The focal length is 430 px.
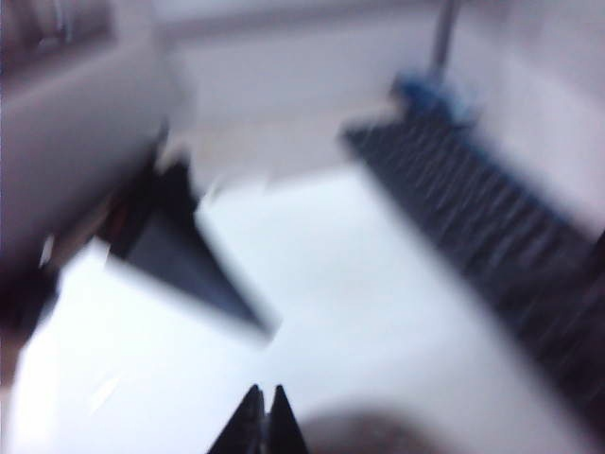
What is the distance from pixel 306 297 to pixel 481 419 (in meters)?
0.15

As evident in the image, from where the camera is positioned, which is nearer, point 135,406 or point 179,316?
point 135,406

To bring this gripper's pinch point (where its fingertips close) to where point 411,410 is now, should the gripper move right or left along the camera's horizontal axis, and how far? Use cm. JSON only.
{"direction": "right", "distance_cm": 7.8}

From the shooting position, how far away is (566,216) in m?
0.39

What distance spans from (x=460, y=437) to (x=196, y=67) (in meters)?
0.55

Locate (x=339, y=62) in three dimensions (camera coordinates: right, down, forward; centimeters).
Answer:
(4.9, -25.0, 66.3)

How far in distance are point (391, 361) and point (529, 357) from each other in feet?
0.30

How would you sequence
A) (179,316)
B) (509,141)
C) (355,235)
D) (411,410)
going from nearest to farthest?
(411,410) < (179,316) < (355,235) < (509,141)

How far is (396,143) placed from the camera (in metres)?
0.49

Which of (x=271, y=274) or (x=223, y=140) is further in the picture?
(x=223, y=140)

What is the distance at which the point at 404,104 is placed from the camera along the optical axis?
679 millimetres

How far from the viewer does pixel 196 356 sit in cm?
32.4

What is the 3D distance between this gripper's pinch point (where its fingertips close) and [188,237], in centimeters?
9.4

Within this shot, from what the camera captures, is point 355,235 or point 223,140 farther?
point 223,140

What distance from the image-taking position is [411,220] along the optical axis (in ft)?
1.29

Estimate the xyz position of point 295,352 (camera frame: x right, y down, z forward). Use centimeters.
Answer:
(-0.9, 9.5, 32.3)

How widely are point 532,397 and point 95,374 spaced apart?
12.12 inches

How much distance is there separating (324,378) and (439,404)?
7.8 cm

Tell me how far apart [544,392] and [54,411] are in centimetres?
32.8

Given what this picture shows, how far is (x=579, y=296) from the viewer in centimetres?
31.9

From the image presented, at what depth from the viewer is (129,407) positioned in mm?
298

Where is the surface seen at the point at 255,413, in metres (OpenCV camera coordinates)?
(-0.010, 0.037, 0.085)

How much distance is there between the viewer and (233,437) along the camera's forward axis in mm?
78

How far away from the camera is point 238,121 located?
0.67 m

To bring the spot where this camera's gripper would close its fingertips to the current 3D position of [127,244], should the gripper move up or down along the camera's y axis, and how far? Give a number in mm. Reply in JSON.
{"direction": "up", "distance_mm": 30}

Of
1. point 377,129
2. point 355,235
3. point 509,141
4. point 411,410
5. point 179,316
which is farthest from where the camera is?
point 509,141

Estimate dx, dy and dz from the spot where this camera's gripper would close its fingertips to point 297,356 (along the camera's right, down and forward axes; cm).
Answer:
(0.1, 6.0, 22.4)
